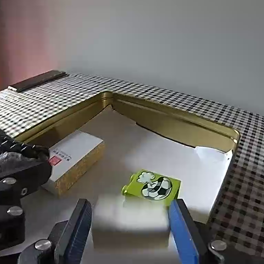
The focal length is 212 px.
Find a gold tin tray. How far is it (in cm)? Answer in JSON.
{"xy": [72, 115], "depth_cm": 25.7}
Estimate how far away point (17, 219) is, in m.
0.083
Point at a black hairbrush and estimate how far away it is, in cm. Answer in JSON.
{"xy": [9, 150], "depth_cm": 13.5}
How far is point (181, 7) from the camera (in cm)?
35.5
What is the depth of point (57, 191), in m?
0.187
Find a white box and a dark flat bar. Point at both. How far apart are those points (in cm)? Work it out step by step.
White box: pixel (75, 160), depth ~ 20.0 cm
Dark flat bar: pixel (37, 81), depth ~ 50.6 cm
Offset in the image plane ~ 27.1 cm
Depth offset = 50.6 - 20.0 = 30.6 cm
Total distance = sqrt(offset in the image plane**2 + depth offset**2) = sqrt(27.1**2 + 30.6**2) = 40.9 cm
